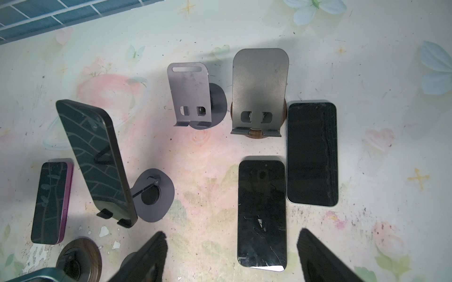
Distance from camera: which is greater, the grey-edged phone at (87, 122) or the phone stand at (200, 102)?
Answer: My answer is the phone stand.
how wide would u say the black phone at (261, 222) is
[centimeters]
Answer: 7 cm wide.
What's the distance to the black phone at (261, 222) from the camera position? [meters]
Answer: About 0.24 m.
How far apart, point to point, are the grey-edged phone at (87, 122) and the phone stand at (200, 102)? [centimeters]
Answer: Straight line: 13 cm.
